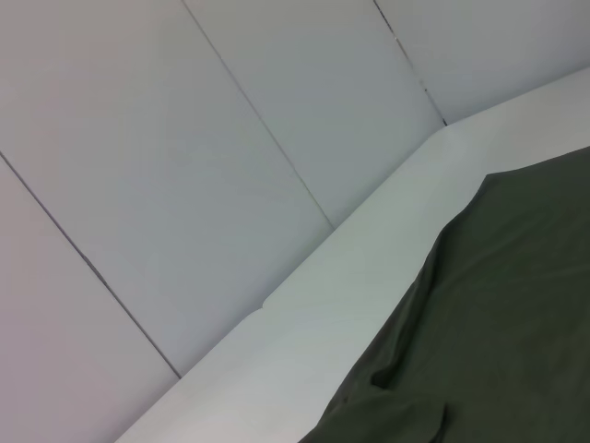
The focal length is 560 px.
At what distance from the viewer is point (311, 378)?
0.575 meters

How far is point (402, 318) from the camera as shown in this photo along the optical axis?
53.9 cm

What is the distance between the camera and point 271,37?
3.368 ft

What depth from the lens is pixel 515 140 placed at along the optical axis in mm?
845

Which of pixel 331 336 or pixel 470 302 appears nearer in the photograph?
pixel 470 302

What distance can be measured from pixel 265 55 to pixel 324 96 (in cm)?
14.2

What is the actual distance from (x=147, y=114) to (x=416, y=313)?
1.816 feet

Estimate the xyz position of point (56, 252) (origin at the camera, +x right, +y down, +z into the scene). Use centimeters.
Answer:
(-34.1, 3.9, 79.0)

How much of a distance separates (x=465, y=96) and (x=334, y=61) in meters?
0.283

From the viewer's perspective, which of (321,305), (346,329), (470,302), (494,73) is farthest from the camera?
(494,73)

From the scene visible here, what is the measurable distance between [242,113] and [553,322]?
0.688 metres

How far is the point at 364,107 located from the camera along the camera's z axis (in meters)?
1.132

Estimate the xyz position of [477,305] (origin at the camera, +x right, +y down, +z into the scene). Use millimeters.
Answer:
(157, 72, 495)

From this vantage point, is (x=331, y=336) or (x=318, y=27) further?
(x=318, y=27)

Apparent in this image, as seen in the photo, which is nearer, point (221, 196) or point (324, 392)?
point (324, 392)

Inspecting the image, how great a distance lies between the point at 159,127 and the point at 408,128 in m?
0.546

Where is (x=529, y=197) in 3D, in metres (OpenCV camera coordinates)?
(0.258, -0.031, 0.634)

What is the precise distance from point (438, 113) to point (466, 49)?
169mm

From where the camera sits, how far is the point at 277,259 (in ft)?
3.236

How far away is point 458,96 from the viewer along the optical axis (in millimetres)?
1163

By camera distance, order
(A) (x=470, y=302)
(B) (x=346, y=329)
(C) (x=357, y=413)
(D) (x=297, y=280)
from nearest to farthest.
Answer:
(C) (x=357, y=413)
(A) (x=470, y=302)
(B) (x=346, y=329)
(D) (x=297, y=280)

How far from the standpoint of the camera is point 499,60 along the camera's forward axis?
1.056 meters

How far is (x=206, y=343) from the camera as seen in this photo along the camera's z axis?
34.99 inches
